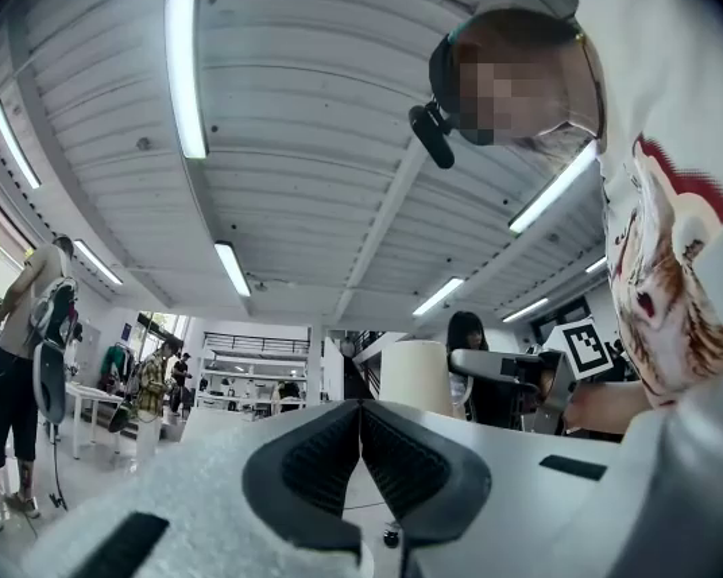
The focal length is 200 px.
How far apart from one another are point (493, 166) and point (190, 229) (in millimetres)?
3548

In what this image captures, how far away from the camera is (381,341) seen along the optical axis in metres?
5.705

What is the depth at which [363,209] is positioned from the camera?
2.186 m

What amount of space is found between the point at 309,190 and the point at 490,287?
3805mm

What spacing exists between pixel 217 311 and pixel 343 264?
3142 millimetres

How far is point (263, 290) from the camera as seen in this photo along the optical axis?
2.801 m

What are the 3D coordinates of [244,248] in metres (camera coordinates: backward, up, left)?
(-2.541, 0.569, 1.587)

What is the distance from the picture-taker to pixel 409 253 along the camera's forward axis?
2889 millimetres

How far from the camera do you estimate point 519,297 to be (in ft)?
14.089

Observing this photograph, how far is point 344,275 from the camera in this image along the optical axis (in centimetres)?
328.3

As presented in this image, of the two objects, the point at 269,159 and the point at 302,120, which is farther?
the point at 269,159

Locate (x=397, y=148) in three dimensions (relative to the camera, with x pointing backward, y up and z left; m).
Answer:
(-1.613, 1.246, -0.318)

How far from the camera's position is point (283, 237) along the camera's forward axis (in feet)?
8.108

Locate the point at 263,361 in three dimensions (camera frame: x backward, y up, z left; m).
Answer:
(-3.781, -1.486, 2.011)

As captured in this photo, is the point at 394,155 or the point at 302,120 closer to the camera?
the point at 302,120

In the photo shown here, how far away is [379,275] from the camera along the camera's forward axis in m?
3.323

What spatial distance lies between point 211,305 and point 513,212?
5610 millimetres

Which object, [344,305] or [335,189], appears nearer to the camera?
[335,189]

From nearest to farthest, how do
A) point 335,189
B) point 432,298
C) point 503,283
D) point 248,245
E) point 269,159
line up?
point 269,159 → point 335,189 → point 248,245 → point 432,298 → point 503,283

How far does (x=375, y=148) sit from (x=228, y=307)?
4189 mm

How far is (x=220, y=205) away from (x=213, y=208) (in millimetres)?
102

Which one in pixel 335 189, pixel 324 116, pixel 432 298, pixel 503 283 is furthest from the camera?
pixel 503 283

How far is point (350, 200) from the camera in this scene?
6.812ft
